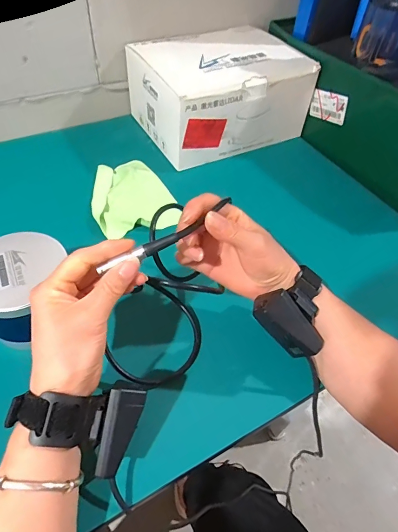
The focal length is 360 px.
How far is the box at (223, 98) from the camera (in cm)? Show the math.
Edge pixels: (126, 71), (319, 71)
True size: about 34.4 cm
Apparent size = 319 - 126 = 193 px
Distance from the camera = focal length * true size / apparent size = 360 * 34.4 / 193 = 64.2 cm
